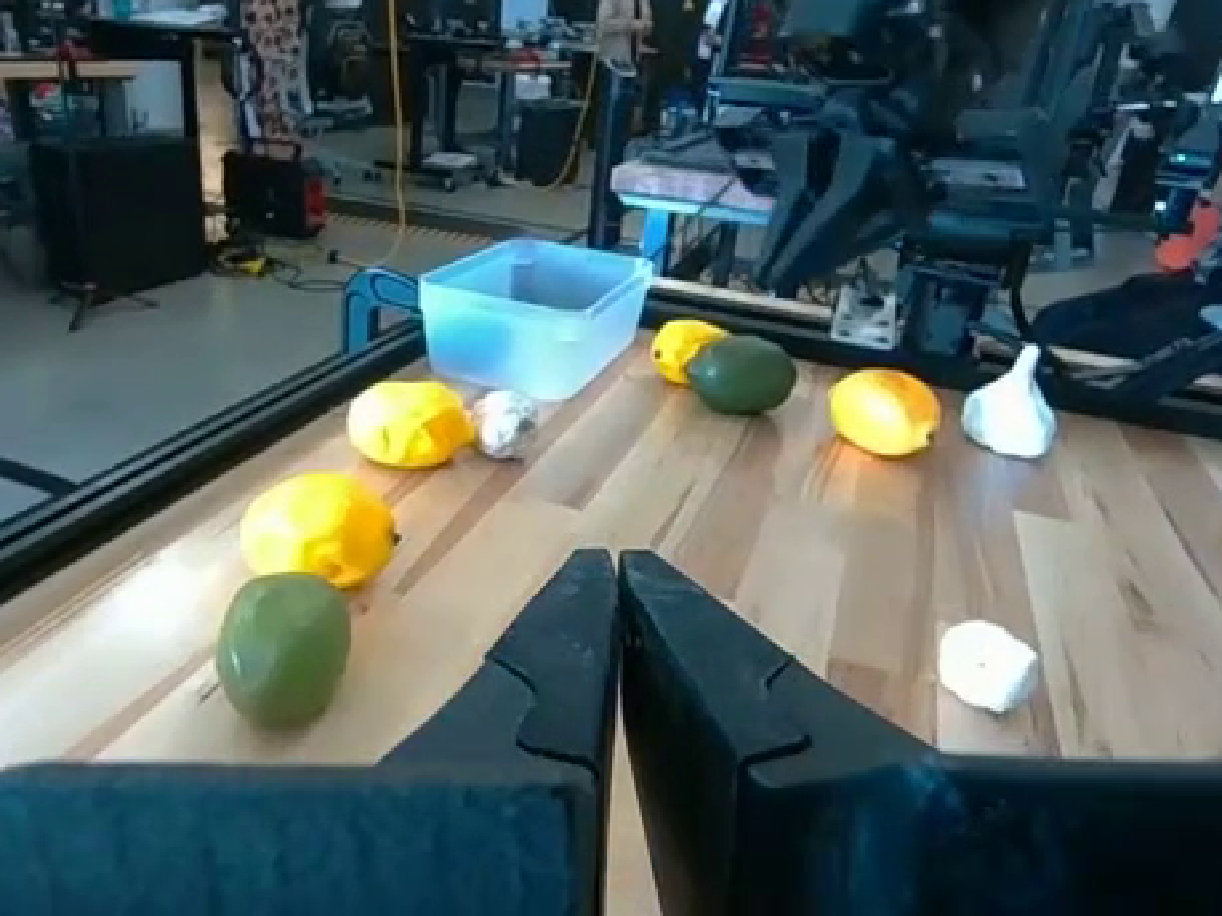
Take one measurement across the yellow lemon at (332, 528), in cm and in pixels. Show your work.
Physical size ≈ 6.2 cm
Edges: (247, 515), (394, 539)
Size in pixels = √((394 - 247)² + (539 - 515)²) = 149 px
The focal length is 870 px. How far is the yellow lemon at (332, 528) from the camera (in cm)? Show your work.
Depth = focal length × physical size / size in pixels = 870 × 6.2 / 149 = 36.2 cm
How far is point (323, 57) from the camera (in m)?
5.251
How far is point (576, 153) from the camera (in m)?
5.784
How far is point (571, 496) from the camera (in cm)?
47.5
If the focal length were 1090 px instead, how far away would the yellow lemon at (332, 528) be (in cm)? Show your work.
Depth = focal length × physical size / size in pixels = 1090 × 6.2 / 149 = 45.4 cm
